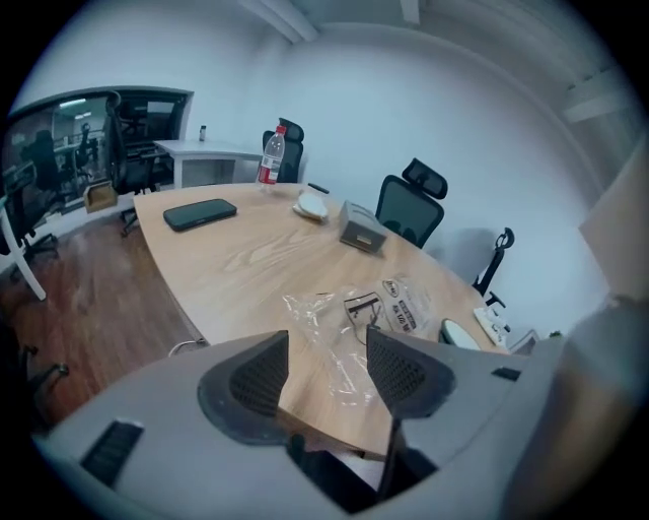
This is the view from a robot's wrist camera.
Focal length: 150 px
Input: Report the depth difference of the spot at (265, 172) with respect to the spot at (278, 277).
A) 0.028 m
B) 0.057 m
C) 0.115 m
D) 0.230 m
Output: D) 0.230 m
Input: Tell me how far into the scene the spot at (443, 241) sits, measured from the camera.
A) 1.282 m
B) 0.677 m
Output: A) 1.282 m
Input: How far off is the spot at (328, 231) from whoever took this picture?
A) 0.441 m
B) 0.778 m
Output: A) 0.441 m
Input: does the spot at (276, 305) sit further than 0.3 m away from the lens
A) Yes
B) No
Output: B) No
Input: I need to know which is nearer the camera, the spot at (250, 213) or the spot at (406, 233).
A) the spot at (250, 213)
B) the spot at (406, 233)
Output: A) the spot at (250, 213)
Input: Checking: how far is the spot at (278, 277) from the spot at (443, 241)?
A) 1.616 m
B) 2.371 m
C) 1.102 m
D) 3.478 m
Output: A) 1.616 m
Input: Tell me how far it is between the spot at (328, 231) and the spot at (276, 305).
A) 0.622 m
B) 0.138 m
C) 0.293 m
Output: C) 0.293 m
